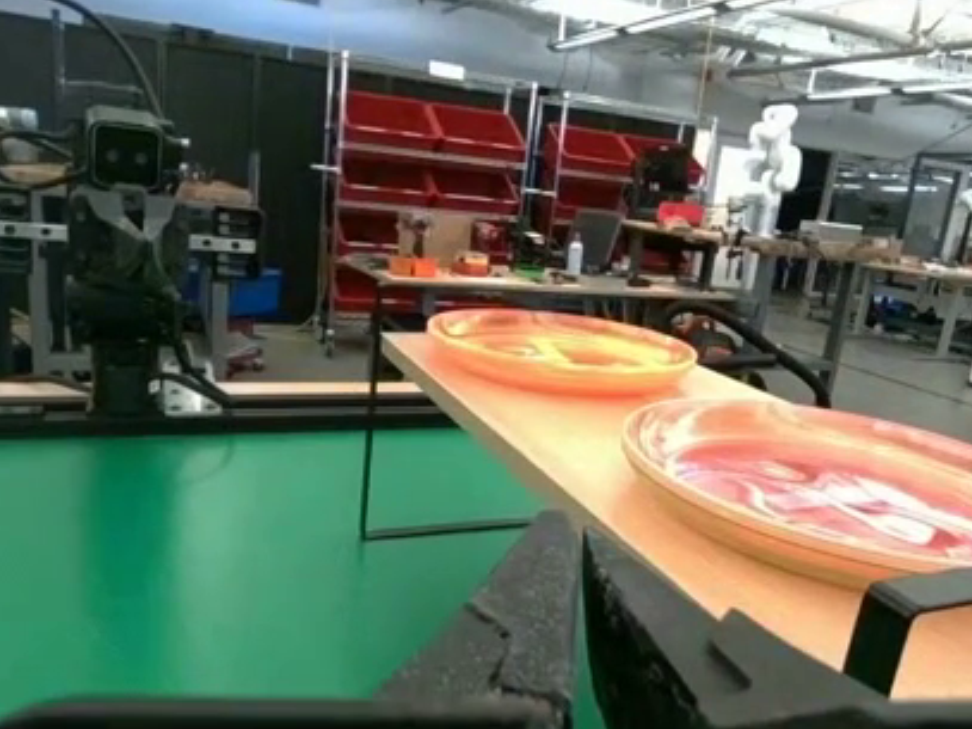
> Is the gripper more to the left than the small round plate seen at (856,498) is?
yes
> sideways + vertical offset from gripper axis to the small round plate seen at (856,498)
right 11.5 cm, down 6.7 cm
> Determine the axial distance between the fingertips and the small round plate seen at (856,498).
14.1 cm
